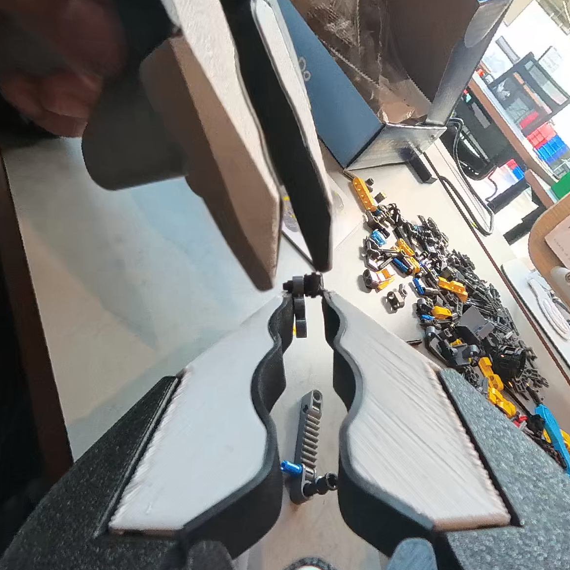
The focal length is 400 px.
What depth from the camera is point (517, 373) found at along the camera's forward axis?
0.343 metres

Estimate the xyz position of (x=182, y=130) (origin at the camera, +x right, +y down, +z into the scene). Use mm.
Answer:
(-25, -38, 109)

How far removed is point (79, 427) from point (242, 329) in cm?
6.9

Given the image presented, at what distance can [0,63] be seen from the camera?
16.2 centimetres

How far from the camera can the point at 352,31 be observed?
0.425m

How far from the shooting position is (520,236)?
2018 mm

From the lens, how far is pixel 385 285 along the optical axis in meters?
0.320

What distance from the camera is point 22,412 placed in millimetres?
237

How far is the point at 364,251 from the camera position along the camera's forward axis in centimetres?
33.8

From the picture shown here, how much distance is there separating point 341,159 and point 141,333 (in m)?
0.304

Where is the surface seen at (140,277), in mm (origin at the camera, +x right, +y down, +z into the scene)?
(-64, -2, 184)

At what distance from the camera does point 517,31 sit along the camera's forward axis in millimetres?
4988

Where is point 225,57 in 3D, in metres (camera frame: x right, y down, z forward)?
(-0.015, -0.060, 0.118)

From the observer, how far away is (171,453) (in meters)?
0.073
